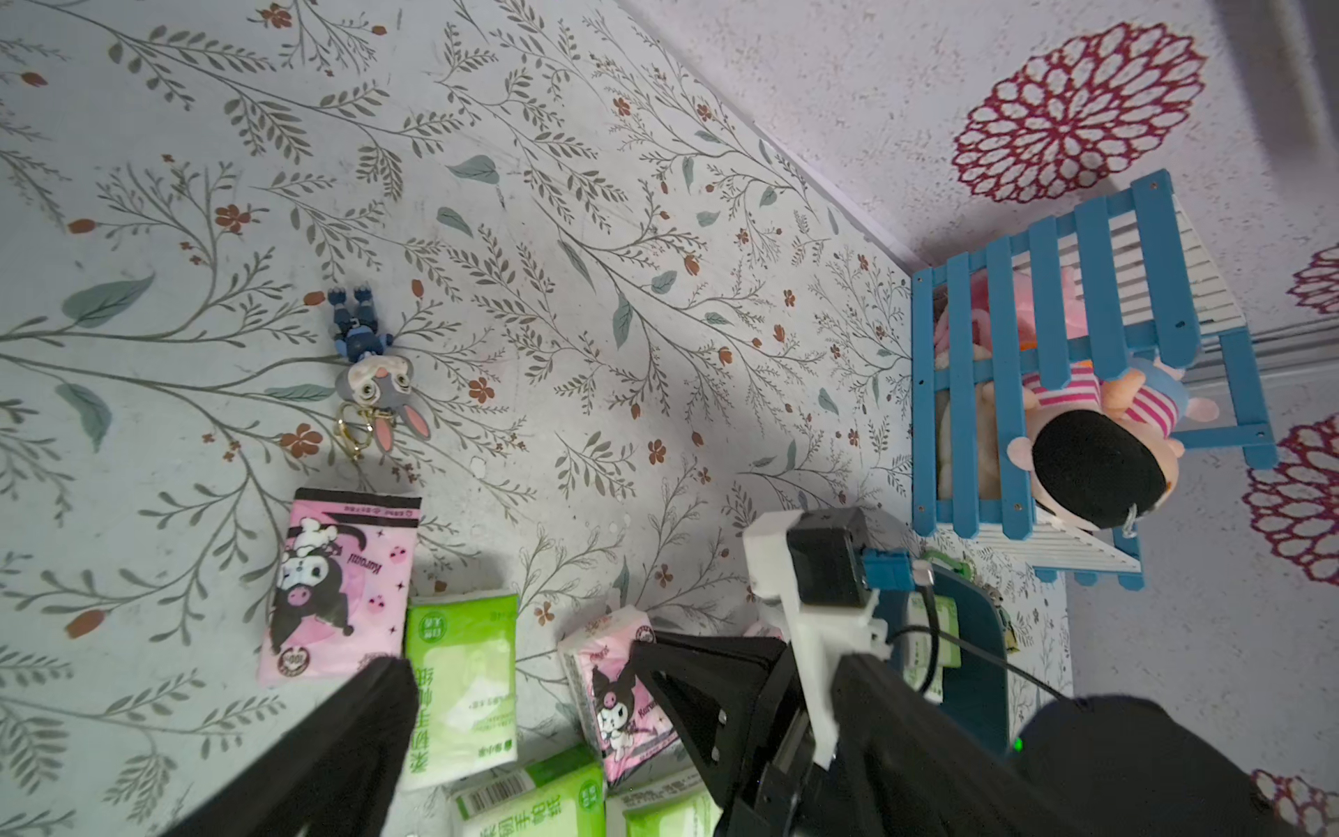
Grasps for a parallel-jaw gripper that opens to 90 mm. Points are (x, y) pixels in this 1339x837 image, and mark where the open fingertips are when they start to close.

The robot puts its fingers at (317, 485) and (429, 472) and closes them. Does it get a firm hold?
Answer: No

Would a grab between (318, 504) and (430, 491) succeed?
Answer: No

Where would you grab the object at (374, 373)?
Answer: [[303, 381], [428, 362]]

